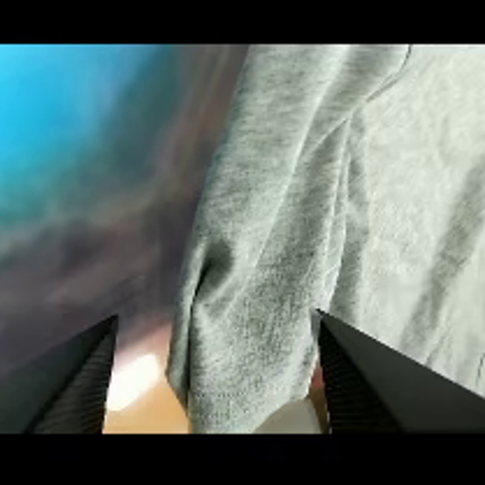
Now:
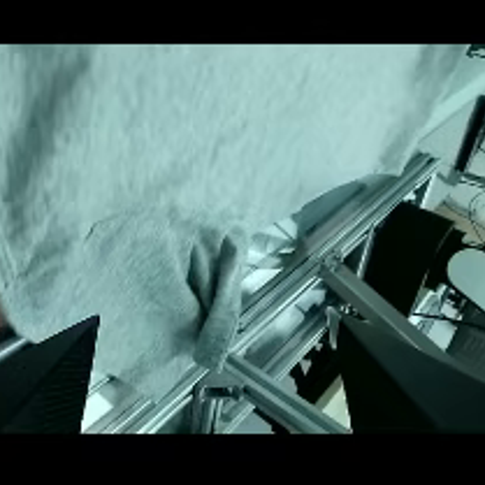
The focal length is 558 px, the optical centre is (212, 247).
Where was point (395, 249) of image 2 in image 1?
out of view
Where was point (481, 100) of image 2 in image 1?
out of view
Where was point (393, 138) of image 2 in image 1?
out of view
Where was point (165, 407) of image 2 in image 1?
out of view
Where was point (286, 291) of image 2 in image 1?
out of view
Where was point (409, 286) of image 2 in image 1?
out of view
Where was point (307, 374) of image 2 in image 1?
out of view
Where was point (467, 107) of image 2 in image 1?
out of view
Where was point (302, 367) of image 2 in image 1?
out of view
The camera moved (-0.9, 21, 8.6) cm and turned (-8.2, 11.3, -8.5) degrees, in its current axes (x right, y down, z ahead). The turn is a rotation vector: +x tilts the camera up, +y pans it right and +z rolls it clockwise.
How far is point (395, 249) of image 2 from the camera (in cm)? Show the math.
Same point in image 1: out of view, so can't triangulate
Depth by eye: about 69.3 cm
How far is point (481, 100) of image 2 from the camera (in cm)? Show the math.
Same point in image 1: out of view, so can't triangulate
Depth by eye: about 97.7 cm
